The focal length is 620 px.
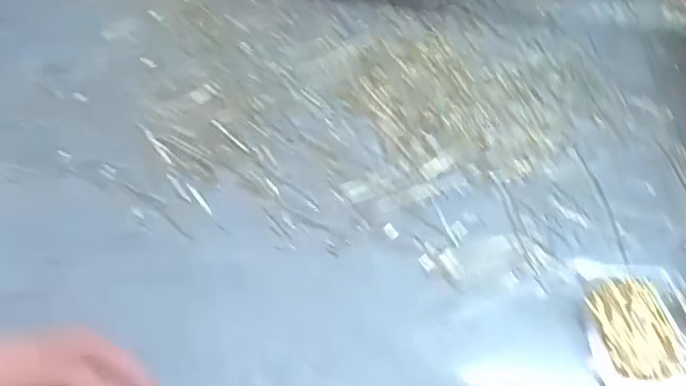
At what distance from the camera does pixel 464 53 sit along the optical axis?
1.953ft

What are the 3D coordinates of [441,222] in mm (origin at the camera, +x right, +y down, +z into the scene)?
(70, 21, 432)

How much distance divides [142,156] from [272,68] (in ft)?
0.519

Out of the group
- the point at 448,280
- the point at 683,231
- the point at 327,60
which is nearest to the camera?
the point at 448,280

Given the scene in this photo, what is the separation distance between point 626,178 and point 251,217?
0.291 metres

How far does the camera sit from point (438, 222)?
0.434 meters

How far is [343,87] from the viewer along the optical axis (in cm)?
57.2

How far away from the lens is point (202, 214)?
1.422 feet

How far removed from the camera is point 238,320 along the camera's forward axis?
0.375 m

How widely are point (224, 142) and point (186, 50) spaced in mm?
149

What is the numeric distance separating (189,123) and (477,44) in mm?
288

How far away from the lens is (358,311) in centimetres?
38.0

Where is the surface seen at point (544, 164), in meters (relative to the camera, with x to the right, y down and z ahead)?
(0.161, -0.023, 0.483)

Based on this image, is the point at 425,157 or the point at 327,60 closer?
the point at 425,157

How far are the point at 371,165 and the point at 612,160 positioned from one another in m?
0.200

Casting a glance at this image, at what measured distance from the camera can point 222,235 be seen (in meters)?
0.420

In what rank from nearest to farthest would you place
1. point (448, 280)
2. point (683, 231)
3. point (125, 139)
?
point (448, 280) → point (683, 231) → point (125, 139)

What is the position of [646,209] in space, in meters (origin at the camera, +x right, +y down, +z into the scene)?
(0.229, 0.013, 0.452)

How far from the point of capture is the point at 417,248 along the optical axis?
41.5 cm

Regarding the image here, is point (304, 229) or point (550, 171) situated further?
point (550, 171)

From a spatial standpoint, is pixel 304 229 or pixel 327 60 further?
pixel 327 60

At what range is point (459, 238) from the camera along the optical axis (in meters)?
0.425

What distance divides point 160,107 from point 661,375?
0.410m
